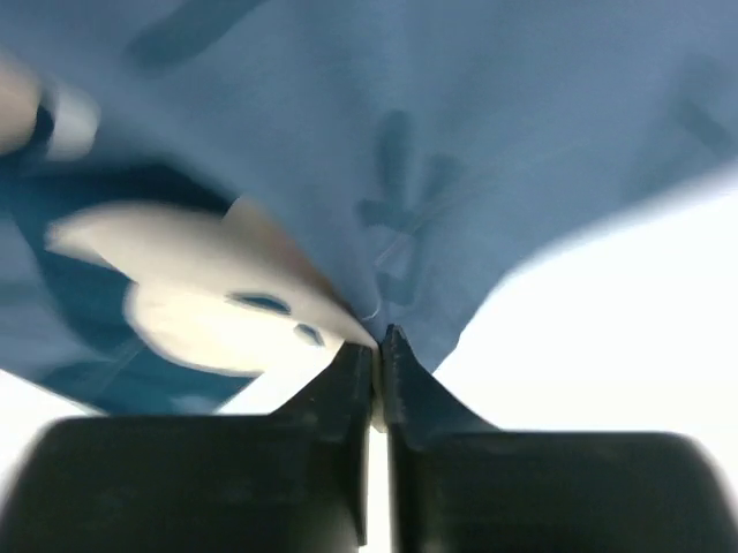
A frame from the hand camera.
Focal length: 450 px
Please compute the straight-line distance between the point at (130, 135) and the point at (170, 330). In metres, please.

The direct distance between the point at (130, 135) and the point at (170, 330) works out to 0.080 metres.

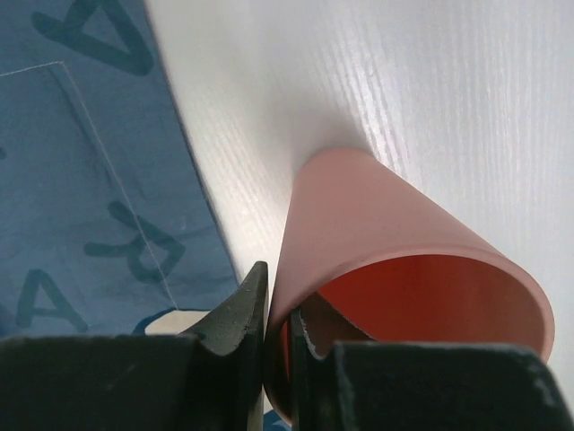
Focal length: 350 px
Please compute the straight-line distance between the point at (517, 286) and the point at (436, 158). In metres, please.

The direct distance between the point at (517, 286) and the point at (436, 158) works out to 0.123 metres.

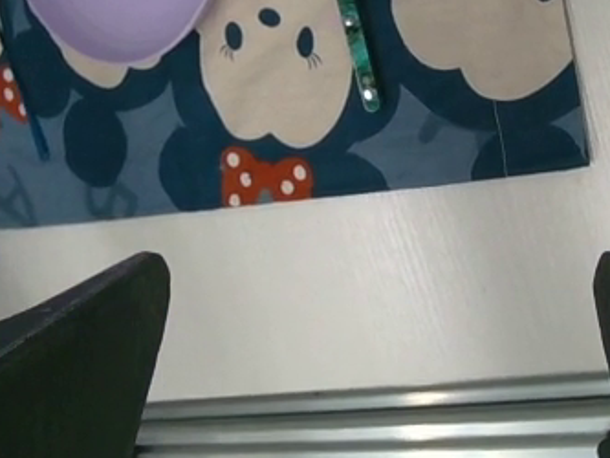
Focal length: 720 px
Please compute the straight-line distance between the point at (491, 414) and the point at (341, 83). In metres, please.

The direct distance between the point at (491, 414) and the point at (341, 83) works out to 0.234 metres.

